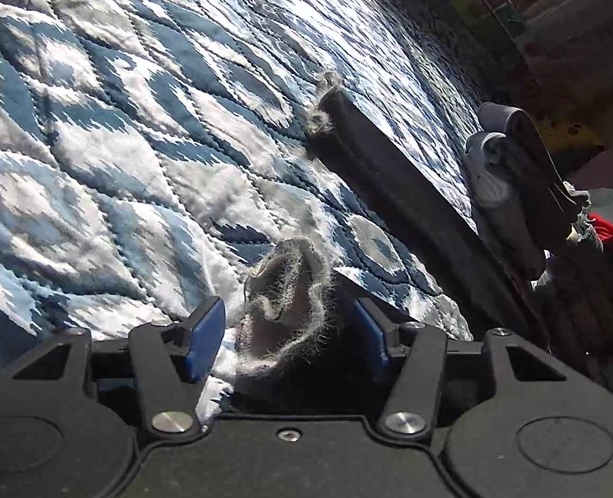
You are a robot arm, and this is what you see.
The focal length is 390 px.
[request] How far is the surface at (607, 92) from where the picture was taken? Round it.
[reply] roughly 152 centimetres
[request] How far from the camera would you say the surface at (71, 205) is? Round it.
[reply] roughly 13 centimetres
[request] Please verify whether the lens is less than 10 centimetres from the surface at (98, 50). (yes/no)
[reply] no
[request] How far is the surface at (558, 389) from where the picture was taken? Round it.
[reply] roughly 7 centimetres
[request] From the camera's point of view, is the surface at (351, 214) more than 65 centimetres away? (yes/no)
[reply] no
